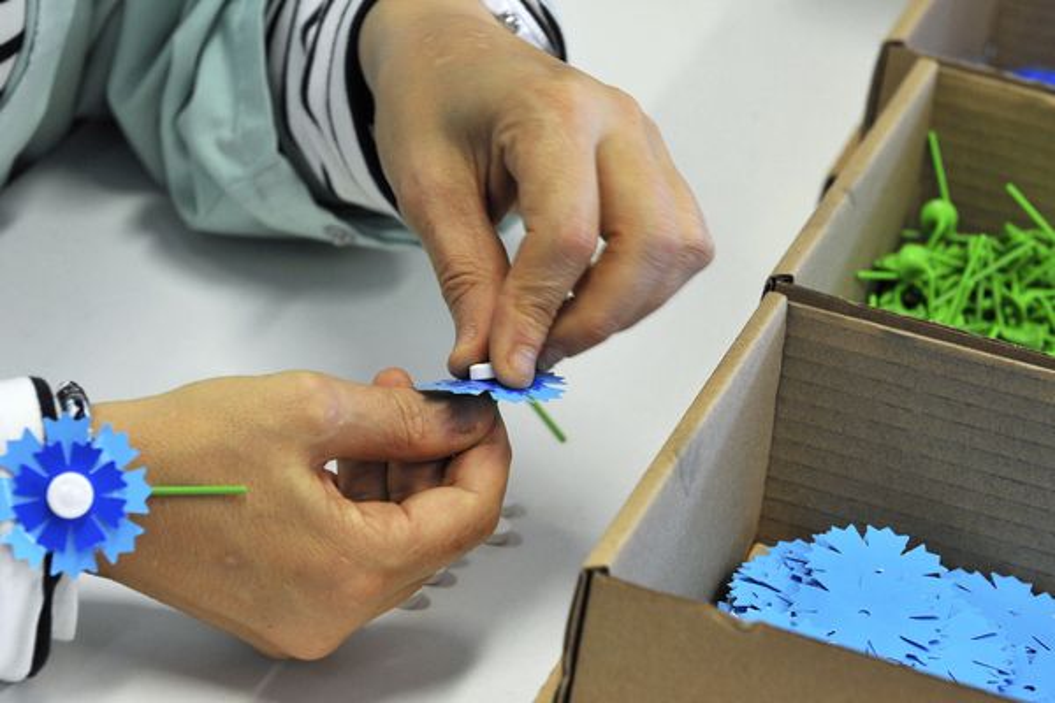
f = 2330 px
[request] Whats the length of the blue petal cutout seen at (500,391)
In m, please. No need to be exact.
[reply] about 0.04 m
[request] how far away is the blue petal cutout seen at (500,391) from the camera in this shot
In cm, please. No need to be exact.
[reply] about 67 cm
